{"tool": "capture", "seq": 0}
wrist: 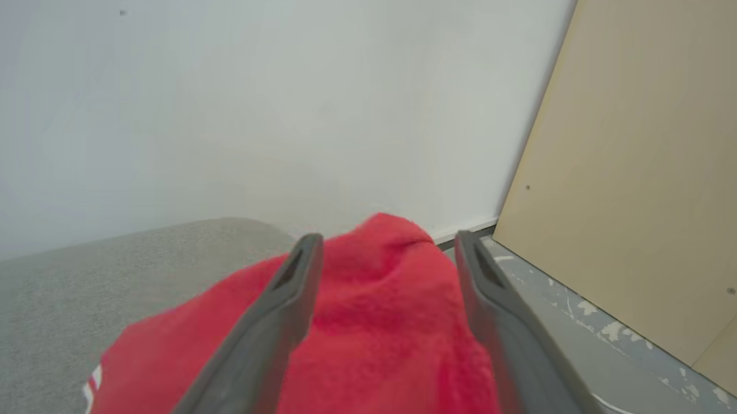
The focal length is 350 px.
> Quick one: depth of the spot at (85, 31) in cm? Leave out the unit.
41
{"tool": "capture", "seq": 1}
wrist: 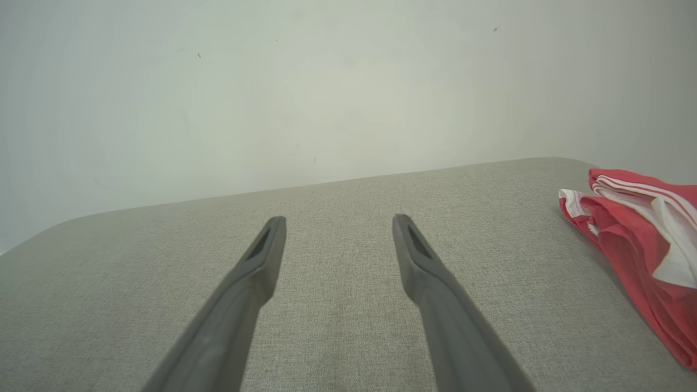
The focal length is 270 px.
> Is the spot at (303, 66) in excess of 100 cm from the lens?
No
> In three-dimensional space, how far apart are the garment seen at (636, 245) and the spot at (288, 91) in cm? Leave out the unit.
58
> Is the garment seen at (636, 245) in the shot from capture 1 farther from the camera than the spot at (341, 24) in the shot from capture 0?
No
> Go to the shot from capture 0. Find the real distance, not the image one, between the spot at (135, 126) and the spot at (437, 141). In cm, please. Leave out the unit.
51
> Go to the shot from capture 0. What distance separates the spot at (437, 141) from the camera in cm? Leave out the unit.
73
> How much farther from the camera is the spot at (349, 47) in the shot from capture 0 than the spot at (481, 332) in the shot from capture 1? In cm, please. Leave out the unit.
49
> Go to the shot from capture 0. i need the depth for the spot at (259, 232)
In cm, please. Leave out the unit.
43
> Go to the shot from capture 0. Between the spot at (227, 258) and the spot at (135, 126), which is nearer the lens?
spot at (227, 258)
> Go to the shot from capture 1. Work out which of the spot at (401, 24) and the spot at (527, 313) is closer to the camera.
spot at (527, 313)
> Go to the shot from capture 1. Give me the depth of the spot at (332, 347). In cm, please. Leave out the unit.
19
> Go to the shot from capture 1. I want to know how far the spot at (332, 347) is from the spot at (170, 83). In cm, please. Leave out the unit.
65
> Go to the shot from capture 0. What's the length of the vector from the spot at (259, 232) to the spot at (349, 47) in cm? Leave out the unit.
32
